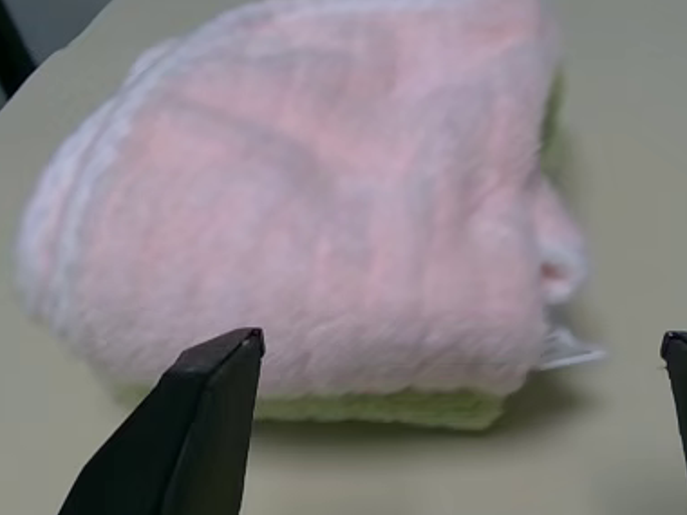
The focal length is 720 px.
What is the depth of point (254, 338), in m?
0.120
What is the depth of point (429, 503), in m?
0.188
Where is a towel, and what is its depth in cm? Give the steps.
Location: (326, 188)
Endpoints: (15, 247), (561, 194)
Span in the image = sqrt((561 - 15)^2 + (247 - 194)^2) = 549 px
Actual span: about 14.6 cm
Distance = focal length * actual span / span in the image = 720 * 14.6 / 549 = 19.1 cm
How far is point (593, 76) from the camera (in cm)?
35.0
